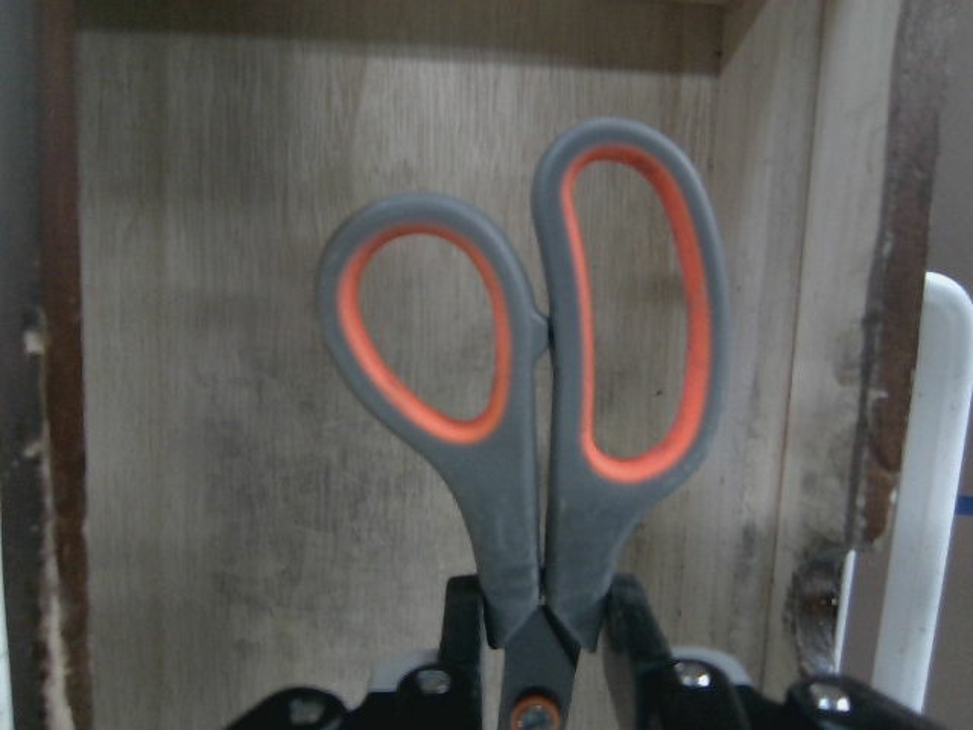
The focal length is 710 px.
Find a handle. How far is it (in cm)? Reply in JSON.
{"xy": [602, 493], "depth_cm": 13.8}
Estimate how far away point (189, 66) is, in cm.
18.7
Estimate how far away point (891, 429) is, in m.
0.145
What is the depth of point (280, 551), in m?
0.209
